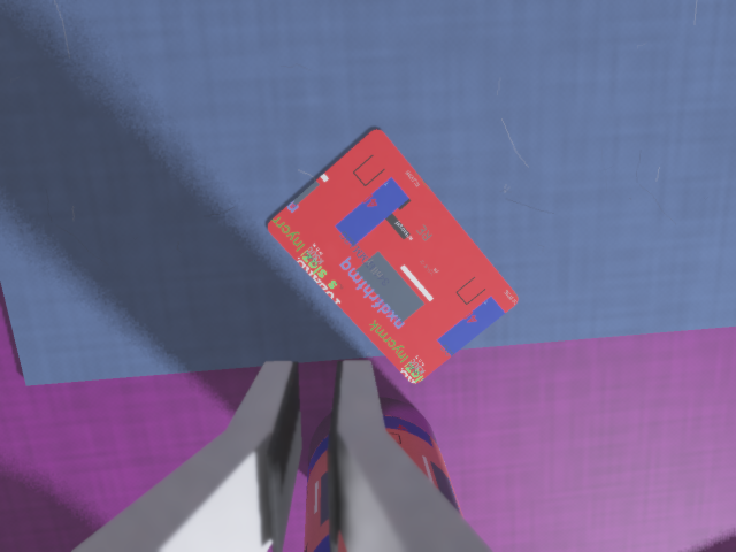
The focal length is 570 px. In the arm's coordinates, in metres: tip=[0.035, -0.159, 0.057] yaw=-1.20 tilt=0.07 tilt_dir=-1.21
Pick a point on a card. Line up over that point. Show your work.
Card: pixel (393, 258)
Where the gripper would land: (321, 278)
Offset right in the picture ~ 0.028 m
Offset up in the picture ~ 0.008 m
Picture right, in the arm's axes = (cos(yaw), sin(yaw)) = (cos(-1.20), sin(-1.20)) = (0.362, -0.932)
Picture up, in the arm's axes = (-sin(yaw), cos(yaw)) = (0.932, 0.362)
Move = offset right * picture right + offset up * picture up = 0.028 * (0.362, -0.932) + 0.008 * (0.932, 0.362) = (0.018, -0.023) m
New position = tip + move = (0.035, -0.159) + (0.018, -0.023) = (0.053, -0.182) m
Length of the move = sqrt(0.018**2 + (-0.023)**2) = 0.029 m
Lined up already (within 0.02 m)? 0.029 >= 0.02, so no
